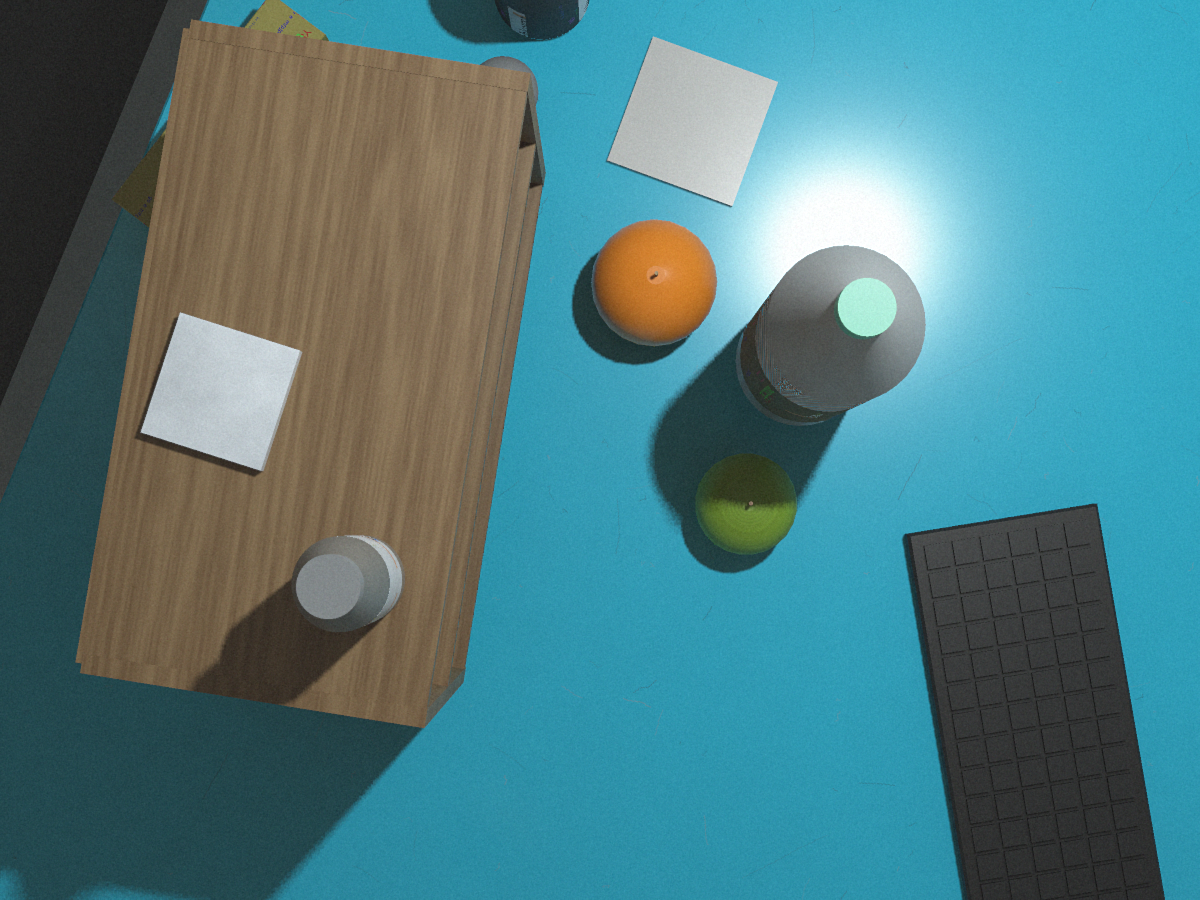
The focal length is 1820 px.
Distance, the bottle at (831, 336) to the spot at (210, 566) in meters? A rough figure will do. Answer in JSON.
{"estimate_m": 0.3}
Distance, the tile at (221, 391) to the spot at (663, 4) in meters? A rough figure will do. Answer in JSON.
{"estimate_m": 0.5}
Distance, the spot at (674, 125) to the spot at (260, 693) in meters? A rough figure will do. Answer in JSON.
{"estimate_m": 0.5}
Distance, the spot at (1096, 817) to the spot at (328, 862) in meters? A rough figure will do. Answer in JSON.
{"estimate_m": 0.5}
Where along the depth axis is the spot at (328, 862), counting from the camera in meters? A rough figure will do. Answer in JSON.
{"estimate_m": 1.2}
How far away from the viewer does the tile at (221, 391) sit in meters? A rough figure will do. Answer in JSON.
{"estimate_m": 1.0}
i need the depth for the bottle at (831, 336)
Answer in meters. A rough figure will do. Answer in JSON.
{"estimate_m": 1.0}
